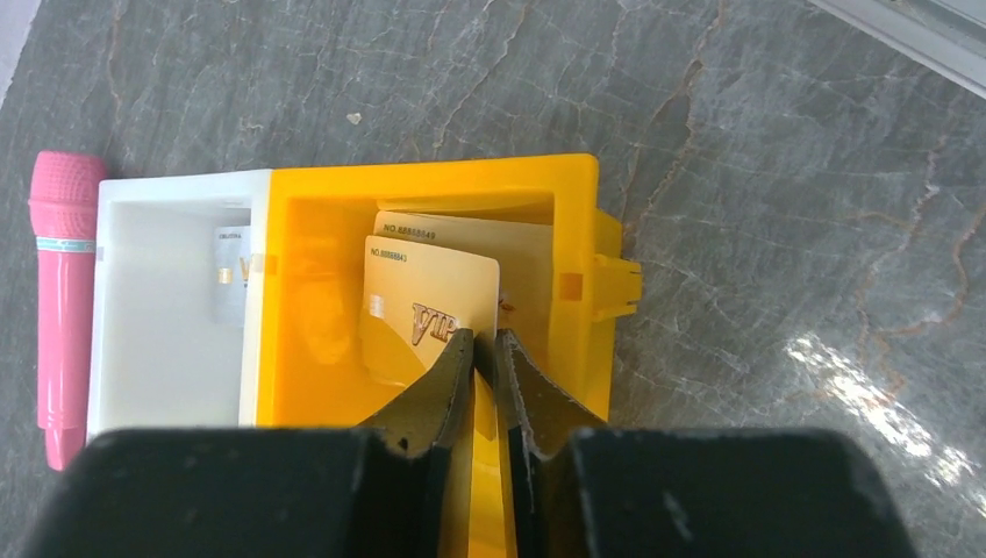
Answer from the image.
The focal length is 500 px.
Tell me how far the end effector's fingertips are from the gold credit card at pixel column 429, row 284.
0.028 meters

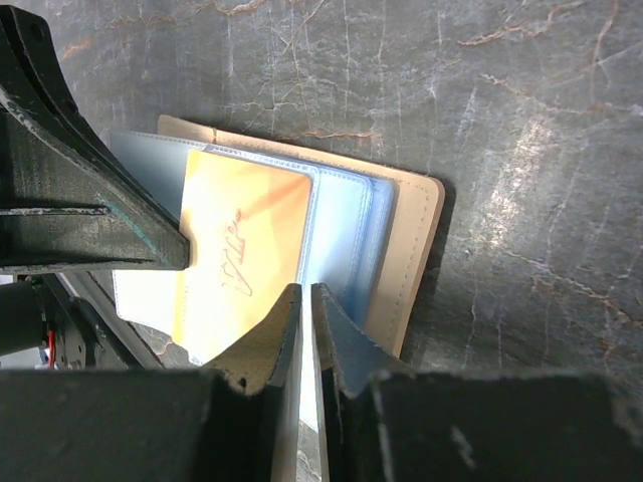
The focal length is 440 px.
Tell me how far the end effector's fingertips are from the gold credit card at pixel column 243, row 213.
0.039 meters

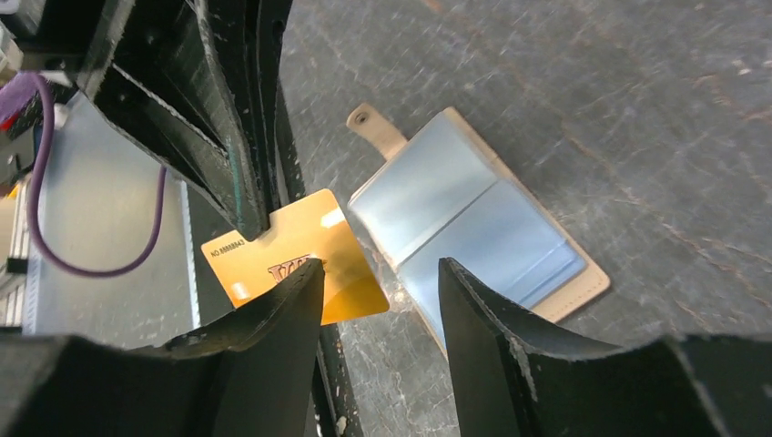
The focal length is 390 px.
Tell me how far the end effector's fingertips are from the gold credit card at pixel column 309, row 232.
0.031 meters

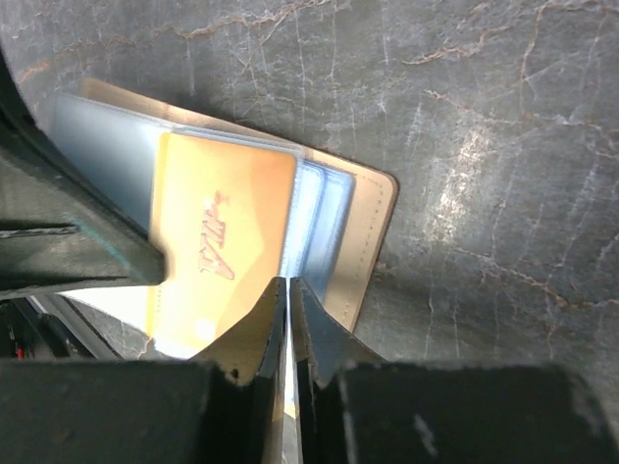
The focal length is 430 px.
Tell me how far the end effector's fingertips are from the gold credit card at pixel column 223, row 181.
0.045 meters

